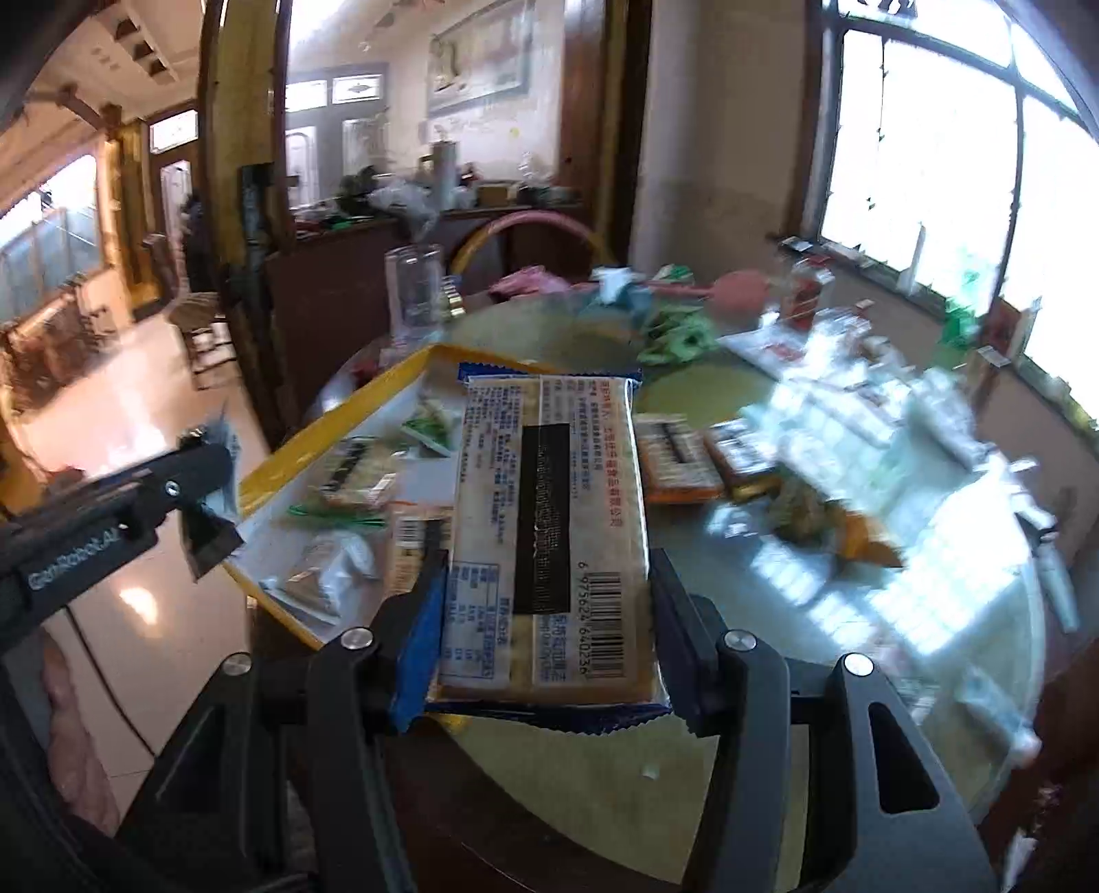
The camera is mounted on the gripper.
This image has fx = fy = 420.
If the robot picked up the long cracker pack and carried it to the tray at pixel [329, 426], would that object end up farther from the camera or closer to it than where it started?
farther
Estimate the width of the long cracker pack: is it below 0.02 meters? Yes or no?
No.
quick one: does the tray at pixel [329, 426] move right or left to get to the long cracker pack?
right
